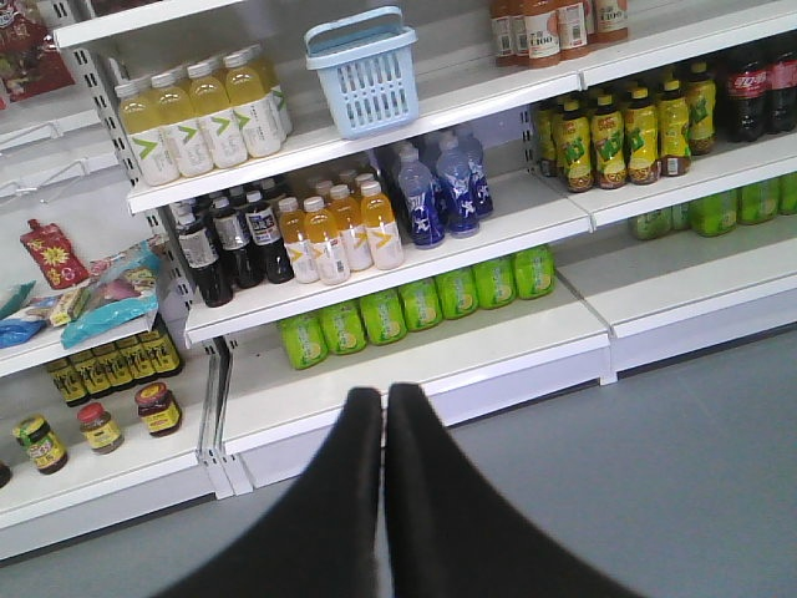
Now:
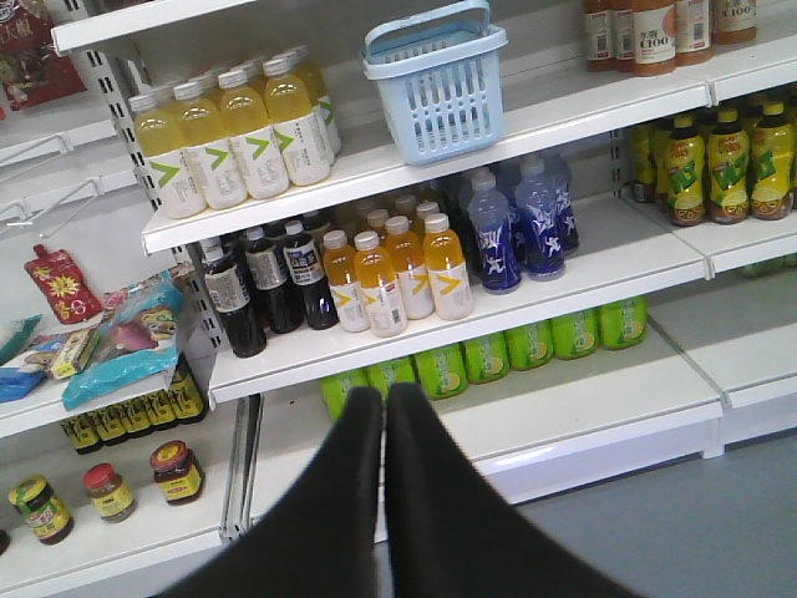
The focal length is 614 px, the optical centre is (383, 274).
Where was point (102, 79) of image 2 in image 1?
[87, 75]
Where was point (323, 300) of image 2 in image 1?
[279, 258]
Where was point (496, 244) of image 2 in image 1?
[421, 207]
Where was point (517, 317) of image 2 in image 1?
[441, 265]
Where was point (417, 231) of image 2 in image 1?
[355, 195]
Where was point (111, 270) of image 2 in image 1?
[95, 243]
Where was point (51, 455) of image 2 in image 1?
[45, 408]
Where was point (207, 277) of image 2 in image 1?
[181, 238]
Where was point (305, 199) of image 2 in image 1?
[261, 168]
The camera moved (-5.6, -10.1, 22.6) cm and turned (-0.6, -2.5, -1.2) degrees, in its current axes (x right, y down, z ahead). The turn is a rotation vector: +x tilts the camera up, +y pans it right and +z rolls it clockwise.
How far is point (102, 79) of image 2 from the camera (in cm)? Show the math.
Same point in image 1: (87, 75)
Lens distortion: small
With the camera's turn undone = (87, 75) rotated by (0.6, 2.5, 1.2) degrees = (123, 66)
Disparity in x = 123 - 102 = 21 px
Pixels from centre = 123 - 383 = -260 px
Depth = (focal length × move right - pixels from centre × move ahead) / disparity = (614 × (-5.6) - (-260) × 22.6) / 21 = (-3438.4 - (-5876)) / 21 = 2437.6 / 21 = 116.1 cm
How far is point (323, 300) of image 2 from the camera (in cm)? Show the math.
Same point in image 1: (279, 258)
Lens distortion: small
With the camera's turn undone = (279, 258) rotated by (0.6, 2.5, 1.2) degrees = (307, 250)
Disparity in y = 250 - 300 = -50 px
Pixels from centre = 250 - 274 = -24 px
Depth = (focal length × move down - pixels from centre × move ahead) / disparity = (614 × (-10.1) - (-24) × 22.6) / (-50) = (-6201.4 - (-542.4)) / (-50) = -5659 / (-50) = 113.2 cm
